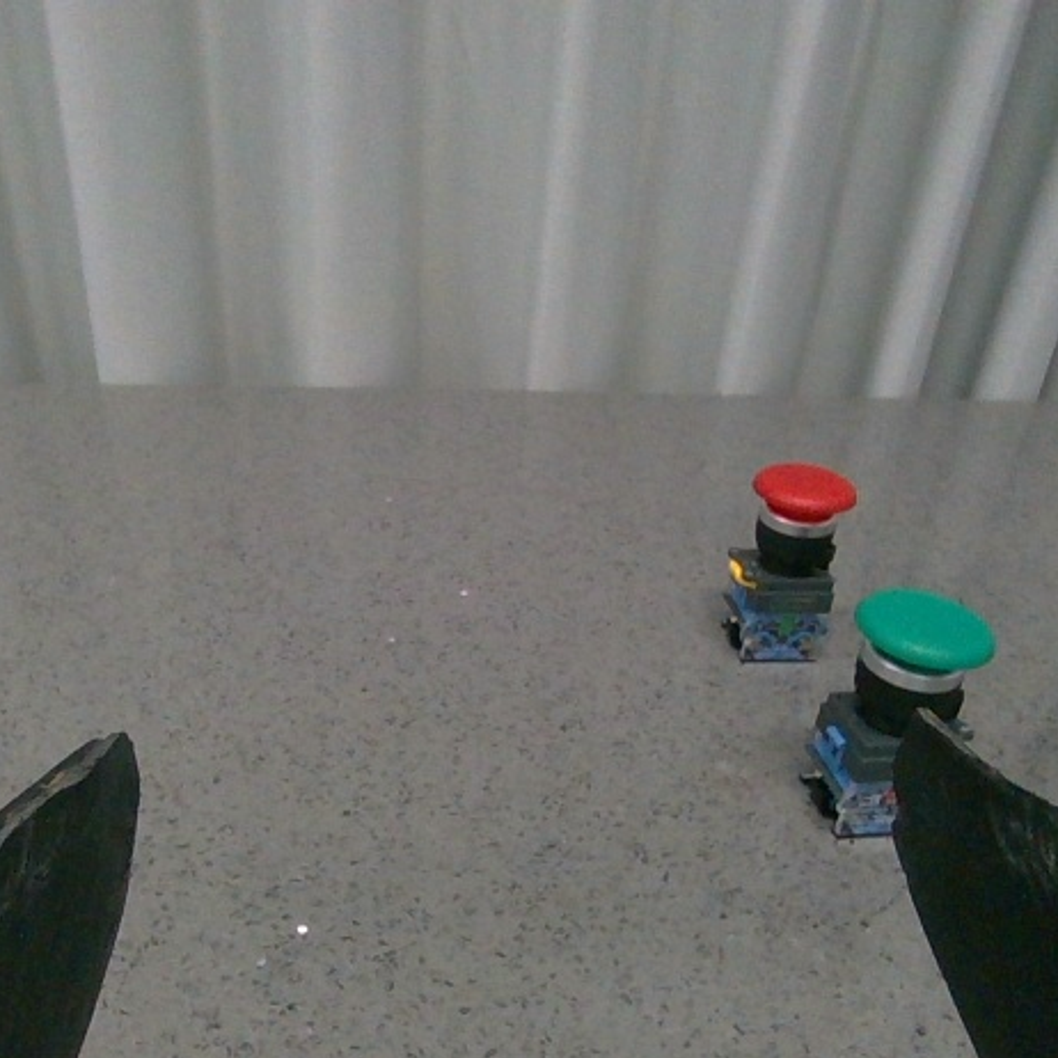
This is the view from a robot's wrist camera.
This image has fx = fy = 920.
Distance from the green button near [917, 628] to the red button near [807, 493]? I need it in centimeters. About 9.0 cm.
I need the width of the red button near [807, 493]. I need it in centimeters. About 3.6 cm.
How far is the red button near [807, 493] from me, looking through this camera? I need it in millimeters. About 347 mm.
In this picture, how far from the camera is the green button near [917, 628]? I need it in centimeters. About 26.9 cm.
